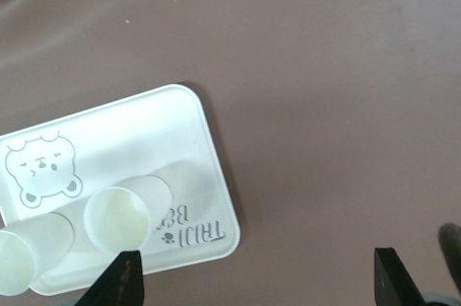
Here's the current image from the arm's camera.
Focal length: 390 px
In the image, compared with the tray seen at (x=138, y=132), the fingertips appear lower.
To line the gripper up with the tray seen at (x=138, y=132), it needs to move 167 mm to the left.
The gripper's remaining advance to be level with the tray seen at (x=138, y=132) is 327 mm.
